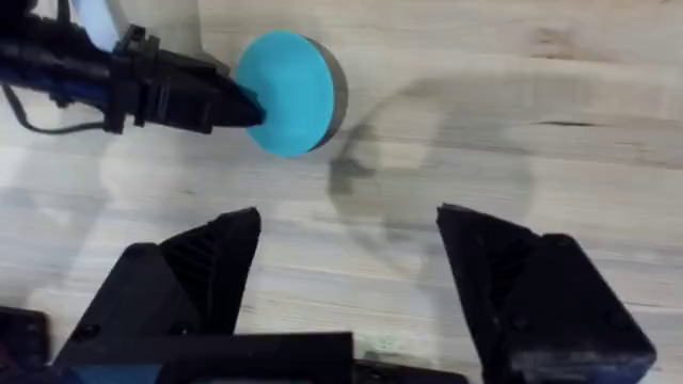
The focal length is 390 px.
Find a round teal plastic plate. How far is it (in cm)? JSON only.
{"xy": [283, 70], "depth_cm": 38.2}
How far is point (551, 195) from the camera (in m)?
0.38
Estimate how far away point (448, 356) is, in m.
0.42
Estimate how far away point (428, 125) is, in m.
0.38
